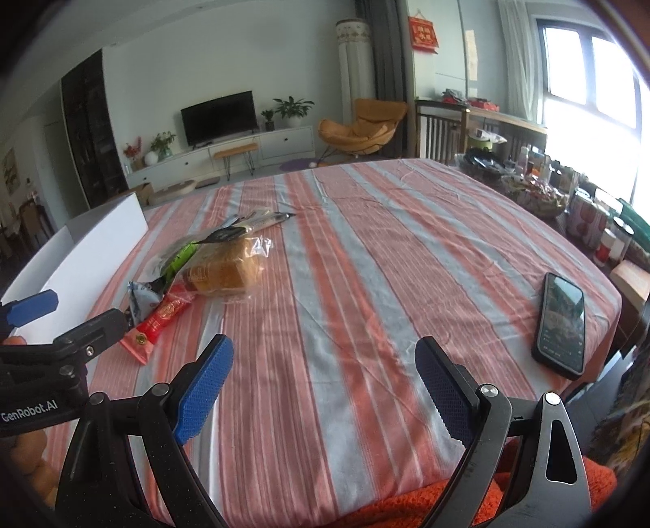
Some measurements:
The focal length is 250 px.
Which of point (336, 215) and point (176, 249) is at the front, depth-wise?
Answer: Point (176, 249)
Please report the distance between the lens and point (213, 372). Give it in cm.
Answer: 8.7 centimetres
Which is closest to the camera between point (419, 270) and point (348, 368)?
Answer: Point (348, 368)
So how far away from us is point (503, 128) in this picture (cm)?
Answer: 210.0 centimetres
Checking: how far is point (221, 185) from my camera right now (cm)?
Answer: 234.5 centimetres
